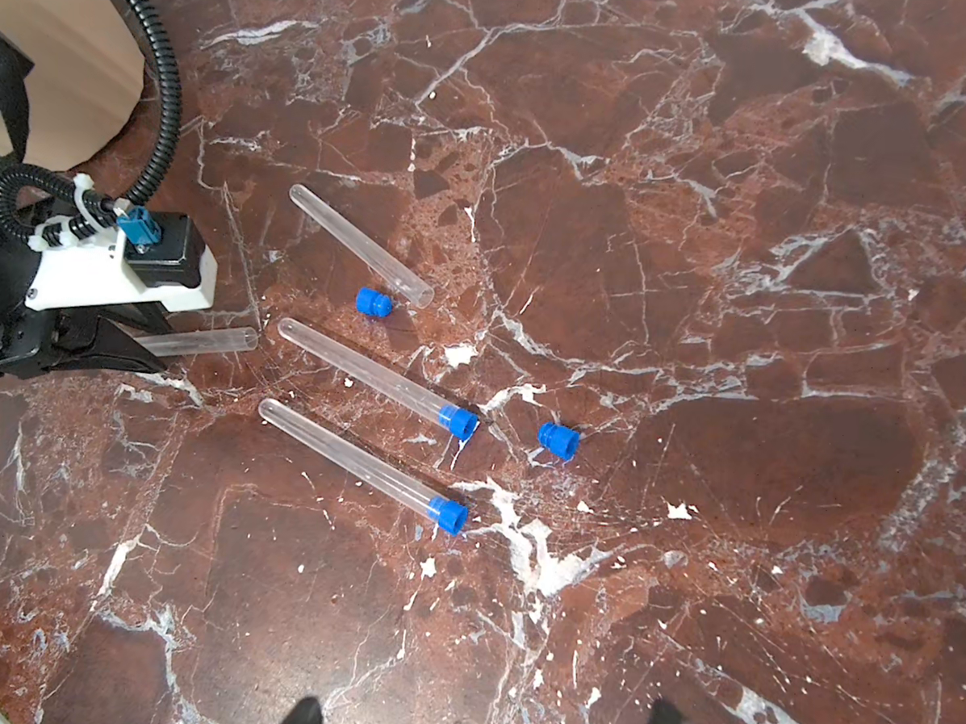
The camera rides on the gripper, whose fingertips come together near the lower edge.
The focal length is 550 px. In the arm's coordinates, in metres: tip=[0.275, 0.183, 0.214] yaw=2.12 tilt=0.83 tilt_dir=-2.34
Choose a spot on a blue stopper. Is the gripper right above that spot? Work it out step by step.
Blue stopper: pixel (449, 514)
Spot straight below the gripper: (584, 651)
Gap right in the picture ≈ -0.071 m
Gap up in the picture ≈ 0.067 m
Picture right, in the arm's axes = (cos(yaw), sin(yaw)) = (cos(2.12), sin(2.12)) = (-0.522, 0.853)
Picture up, in the arm's axes = (-sin(yaw), cos(yaw)) = (-0.853, -0.522)
Move = gap right · picture right + gap up · picture up = -0.071 · (-0.522, 0.853) + 0.067 · (-0.853, -0.522) = (-0.020, -0.096) m
Goal = tip + move = (0.275, 0.183) + (-0.020, -0.096) = (0.255, 0.087) m
Distance to move = √((-0.020)² + (-0.096)²) = 0.098 m
Lined up (within 0.02 m)? 0.098 ≥ 0.02, so no
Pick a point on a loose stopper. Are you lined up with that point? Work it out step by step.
Loose stopper: pixel (373, 300)
Spot straight below the gripper: (584, 651)
Gap right in the picture ≈ -0.127 m
Gap up in the picture ≈ 0.200 m
Picture right, in the arm's axes = (cos(yaw), sin(yaw)) = (cos(2.12), sin(2.12)) = (-0.522, 0.853)
Picture up, in the arm's axes = (-sin(yaw), cos(yaw)) = (-0.853, -0.522)
Move = gap right · picture right + gap up · picture up = -0.127 · (-0.522, 0.853) + 0.200 · (-0.853, -0.522) = (-0.104, -0.213) m
Goal = tip + move = (0.275, 0.183) + (-0.104, -0.213) = (0.171, -0.030) m
Distance to move = √((-0.104)² + (-0.213)²) = 0.237 m
Lined up (within 0.02 m)? 0.237 ≥ 0.02, so no
